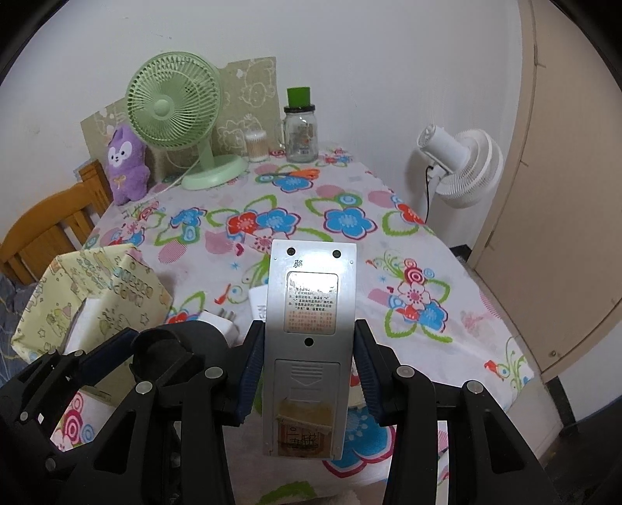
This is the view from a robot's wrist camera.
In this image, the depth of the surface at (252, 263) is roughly 30.6 centimeters.
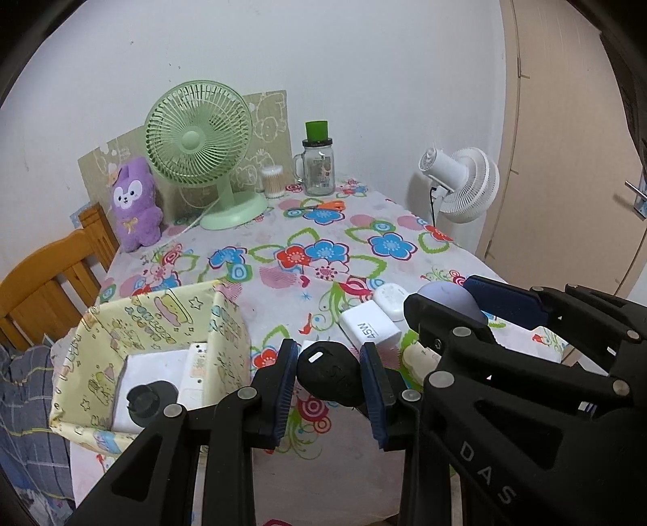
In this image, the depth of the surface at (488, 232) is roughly 116.4 centimeters.
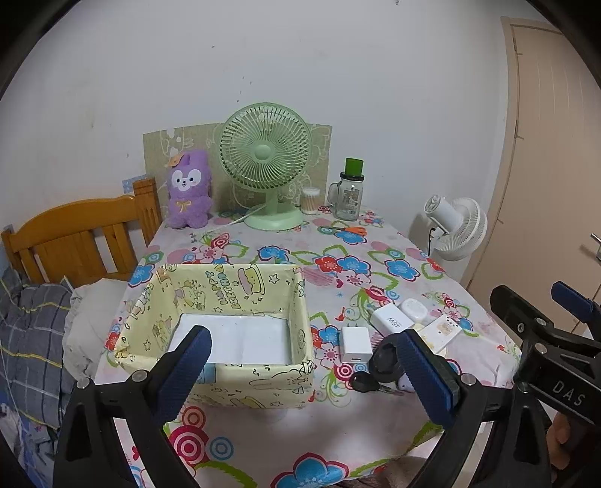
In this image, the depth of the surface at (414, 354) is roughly 8.8 centimeters.
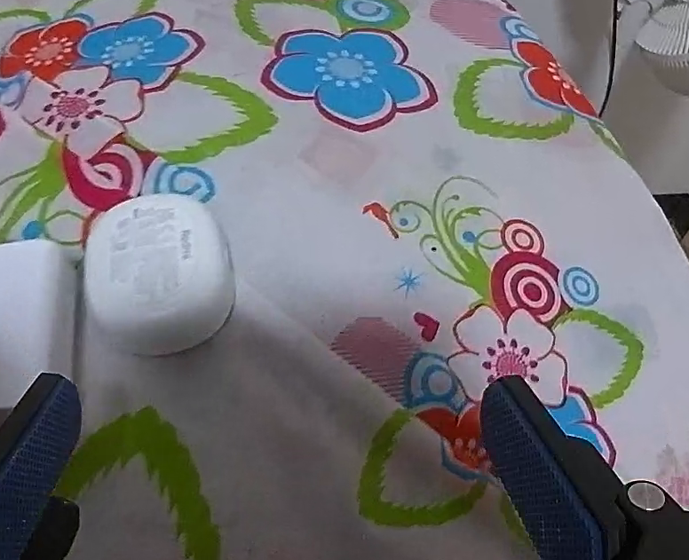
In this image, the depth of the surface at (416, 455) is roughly 14.7 centimeters.
